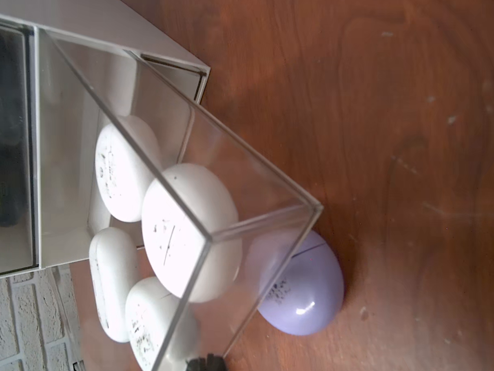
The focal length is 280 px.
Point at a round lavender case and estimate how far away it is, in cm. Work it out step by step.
Position in the image: (303, 300)
Edges: (284, 331), (334, 255)
Size in the image = √((334 - 284)² + (331 - 255)²) = 91 px
Actual size ≈ 4.0 cm
Depth = focal length × actual size / size in the image = 280 × 4.0 / 91 = 12.3 cm
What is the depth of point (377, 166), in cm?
10.5
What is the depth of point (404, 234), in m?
0.101
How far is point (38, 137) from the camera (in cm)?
14.4
